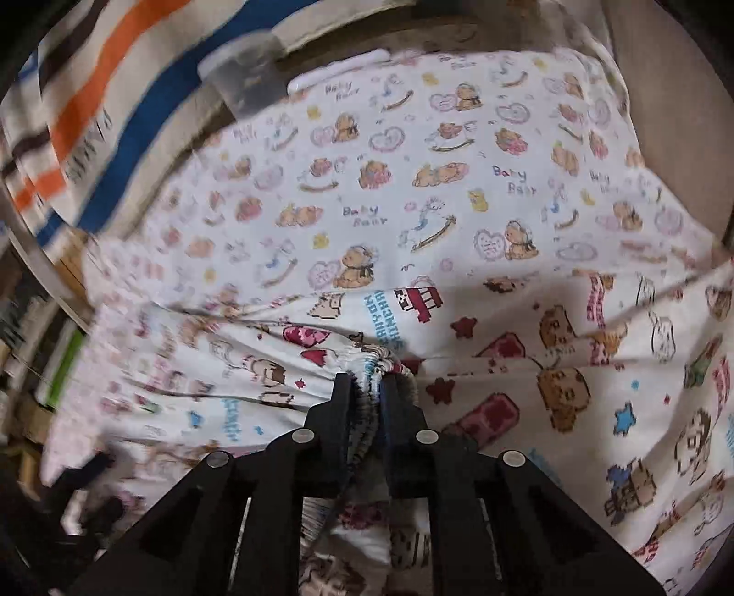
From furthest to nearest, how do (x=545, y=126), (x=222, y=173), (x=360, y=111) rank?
(x=222, y=173), (x=360, y=111), (x=545, y=126)

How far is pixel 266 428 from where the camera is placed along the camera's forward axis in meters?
0.139

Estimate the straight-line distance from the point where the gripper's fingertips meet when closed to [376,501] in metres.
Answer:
0.055

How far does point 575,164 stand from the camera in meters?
0.168

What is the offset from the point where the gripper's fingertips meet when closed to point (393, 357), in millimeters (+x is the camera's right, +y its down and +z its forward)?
(12, -14, 4)

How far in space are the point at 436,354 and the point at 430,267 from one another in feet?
0.210

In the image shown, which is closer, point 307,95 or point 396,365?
point 396,365

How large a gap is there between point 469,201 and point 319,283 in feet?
0.401

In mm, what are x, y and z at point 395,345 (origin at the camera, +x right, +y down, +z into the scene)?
(15, 19, 144)

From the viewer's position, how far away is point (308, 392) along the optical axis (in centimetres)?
14.3

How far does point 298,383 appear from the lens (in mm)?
146

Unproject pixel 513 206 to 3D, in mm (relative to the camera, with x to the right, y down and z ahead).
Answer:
(105, -75, 174)

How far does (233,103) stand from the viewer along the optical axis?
250 mm

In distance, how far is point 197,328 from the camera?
0.187 m

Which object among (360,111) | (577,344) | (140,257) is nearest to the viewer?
(577,344)

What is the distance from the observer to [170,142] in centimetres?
25.9

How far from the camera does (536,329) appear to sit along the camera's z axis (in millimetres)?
130

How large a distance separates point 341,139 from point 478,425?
0.264 meters

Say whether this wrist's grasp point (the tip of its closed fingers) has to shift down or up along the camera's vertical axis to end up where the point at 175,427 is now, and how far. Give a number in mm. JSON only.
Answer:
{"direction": "down", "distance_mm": 48}

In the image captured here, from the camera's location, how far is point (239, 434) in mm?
144

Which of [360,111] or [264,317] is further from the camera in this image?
[360,111]

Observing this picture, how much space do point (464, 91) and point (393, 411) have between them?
0.277 meters

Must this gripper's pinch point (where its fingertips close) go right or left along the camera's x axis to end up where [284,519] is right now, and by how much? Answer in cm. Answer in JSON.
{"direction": "left", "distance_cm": 2.0}

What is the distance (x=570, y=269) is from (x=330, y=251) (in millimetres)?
172

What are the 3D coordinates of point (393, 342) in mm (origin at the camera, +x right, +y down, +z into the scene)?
(14, 17, 145)

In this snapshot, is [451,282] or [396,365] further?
[451,282]

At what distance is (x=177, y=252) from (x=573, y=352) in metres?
0.389
